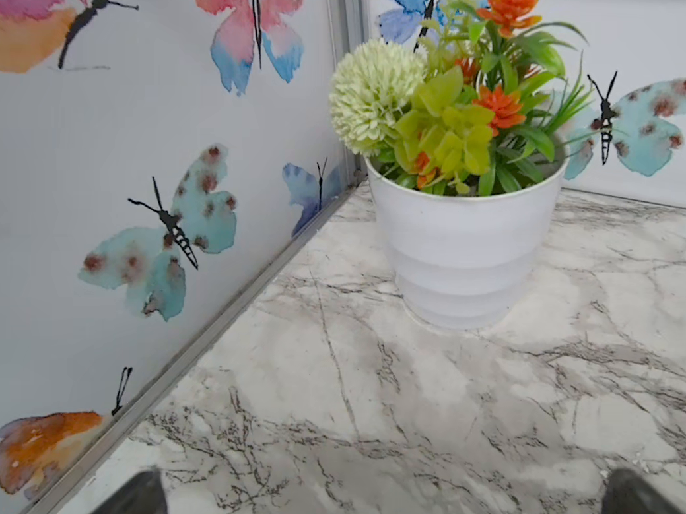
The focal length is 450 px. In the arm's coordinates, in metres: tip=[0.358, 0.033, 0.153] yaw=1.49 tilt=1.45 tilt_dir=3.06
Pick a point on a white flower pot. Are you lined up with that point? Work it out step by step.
White flower pot: pixel (463, 243)
Where the gripper would land if lowered straight down: below the image
Gap right in the image ≈ 0.048 m
Gap up in the image ≈ 0.158 m
Image right, in the arm's axes = (cos(yaw), sin(yaw)) = (cos(1.49), sin(1.49)) = (0.081, 0.997)
Image up, in the arm's axes = (-sin(yaw), cos(yaw)) = (-0.997, 0.081)
Move = gap right × image right + gap up × image up = 0.048 × (0.081, 0.997) + 0.158 × (-0.997, 0.081) = (-0.154, 0.061) m
Goal = tip + move = (0.358, 0.033) + (-0.154, 0.061) = (0.204, 0.094) m
Length of the move = √((-0.154)² + 0.061²) = 0.166 m
Lined up (within 0.02 m)? 0.166 ≥ 0.02, so no
